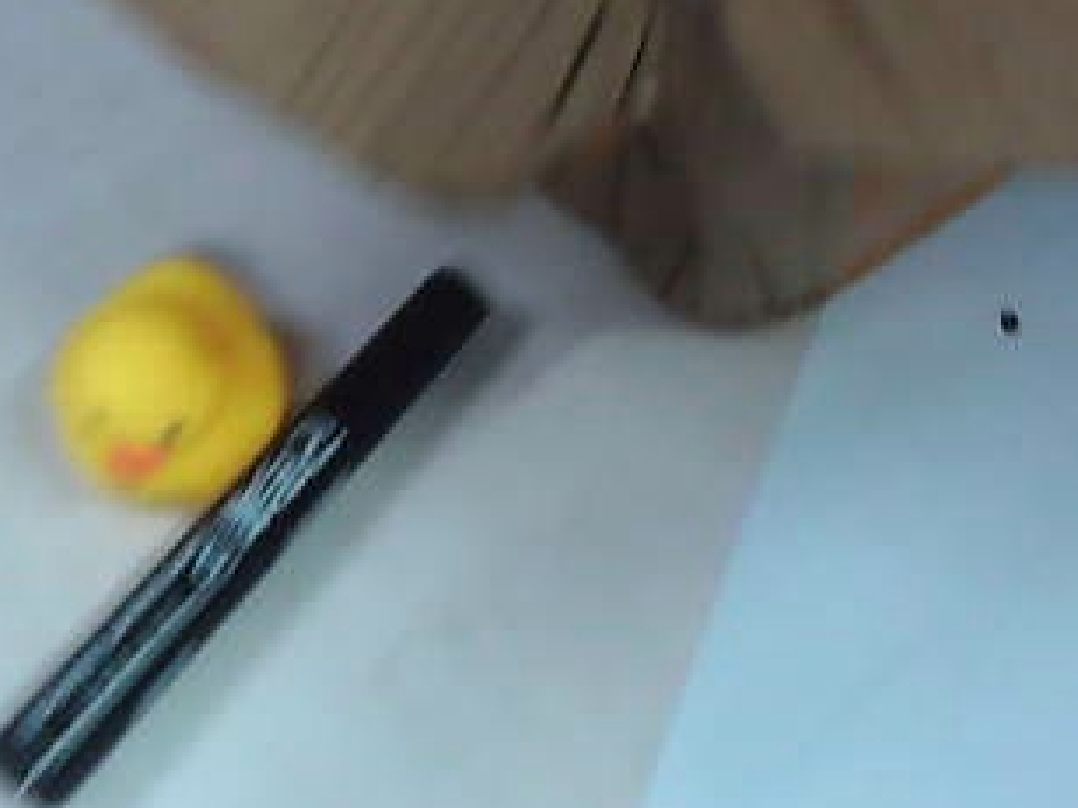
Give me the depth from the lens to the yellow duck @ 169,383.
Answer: Maybe 28.7 cm.
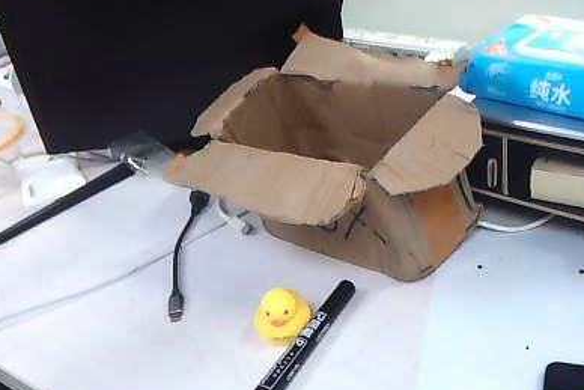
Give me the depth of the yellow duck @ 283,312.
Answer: Maybe 54.3 cm.
